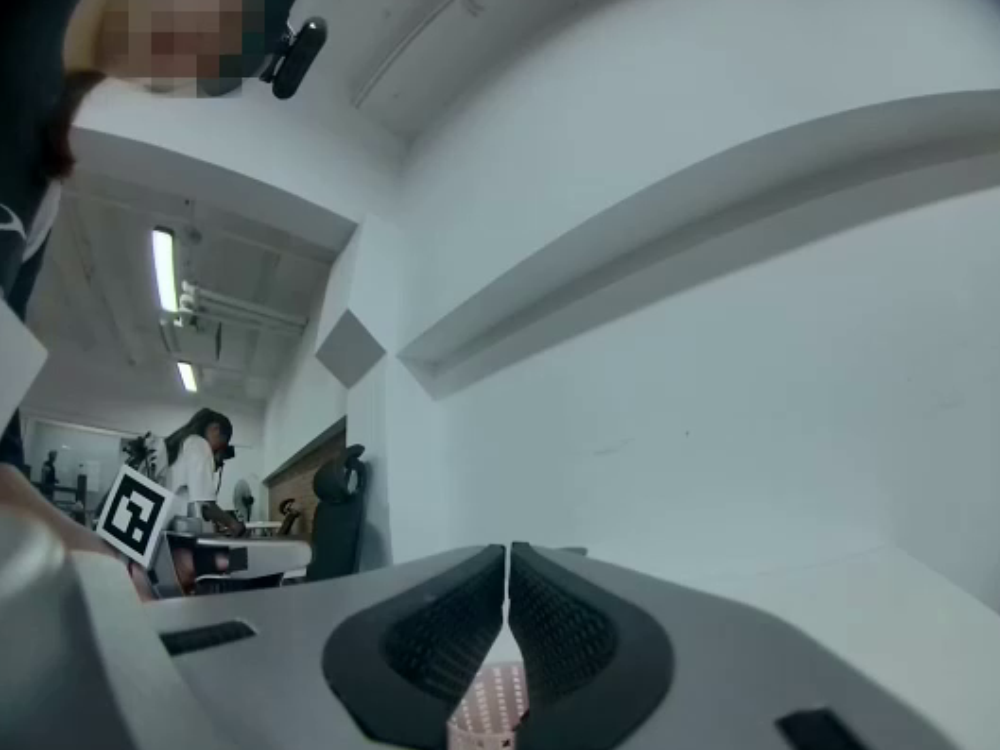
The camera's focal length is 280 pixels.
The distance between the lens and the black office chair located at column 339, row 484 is 0.744 m.
